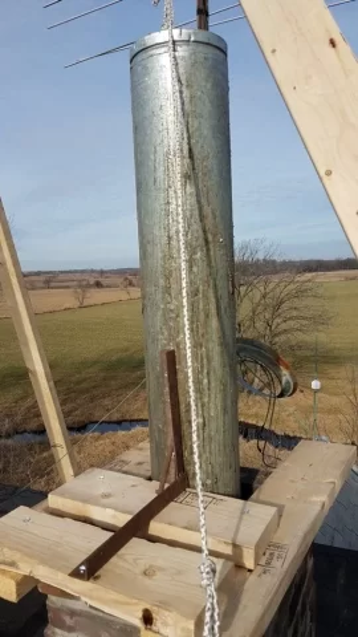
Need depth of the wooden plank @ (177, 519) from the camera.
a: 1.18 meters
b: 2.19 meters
a
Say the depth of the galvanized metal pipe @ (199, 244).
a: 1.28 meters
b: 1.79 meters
a
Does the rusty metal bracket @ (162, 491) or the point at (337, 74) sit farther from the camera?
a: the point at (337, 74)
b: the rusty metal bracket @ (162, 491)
b
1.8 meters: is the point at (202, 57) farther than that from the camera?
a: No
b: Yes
a
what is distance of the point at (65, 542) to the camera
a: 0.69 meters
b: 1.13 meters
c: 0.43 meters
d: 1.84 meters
b
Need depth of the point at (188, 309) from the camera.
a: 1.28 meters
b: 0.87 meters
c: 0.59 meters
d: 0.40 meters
a
